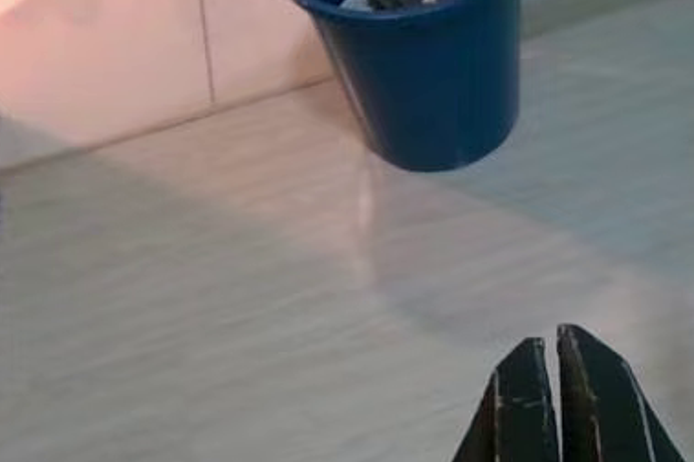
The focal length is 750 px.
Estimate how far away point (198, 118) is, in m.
1.106
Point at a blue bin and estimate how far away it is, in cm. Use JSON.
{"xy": [427, 72], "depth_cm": 82.4}
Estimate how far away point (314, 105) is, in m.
1.083
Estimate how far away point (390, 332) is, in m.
0.853
